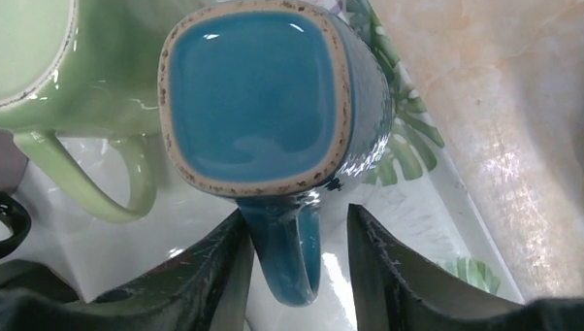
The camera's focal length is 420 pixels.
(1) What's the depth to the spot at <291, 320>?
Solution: Estimated at 220 millimetres.
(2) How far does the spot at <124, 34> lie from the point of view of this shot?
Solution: The spot at <124, 34> sits about 147 millimetres away.
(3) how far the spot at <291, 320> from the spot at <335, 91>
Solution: 154 millimetres
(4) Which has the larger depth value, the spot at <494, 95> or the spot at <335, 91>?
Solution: The farther one is the spot at <494, 95>.
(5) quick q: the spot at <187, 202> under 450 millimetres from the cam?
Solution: Yes
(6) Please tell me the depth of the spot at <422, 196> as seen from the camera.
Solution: 202 millimetres.
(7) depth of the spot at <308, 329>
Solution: Around 219 millimetres.
